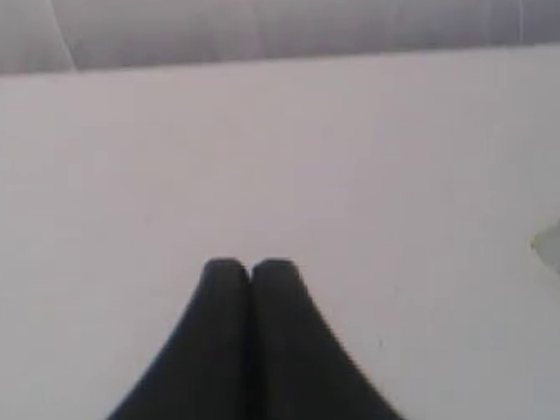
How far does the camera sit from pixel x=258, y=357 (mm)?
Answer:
approx. 94 millimeters
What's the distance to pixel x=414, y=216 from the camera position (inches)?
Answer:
approx. 28.2 inches
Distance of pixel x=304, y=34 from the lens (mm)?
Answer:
approx. 973 millimeters
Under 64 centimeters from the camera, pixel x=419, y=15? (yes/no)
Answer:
no
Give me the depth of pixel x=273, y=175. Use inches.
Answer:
approx. 31.1 inches
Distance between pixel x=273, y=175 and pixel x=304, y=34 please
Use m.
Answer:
approx. 0.259 meters
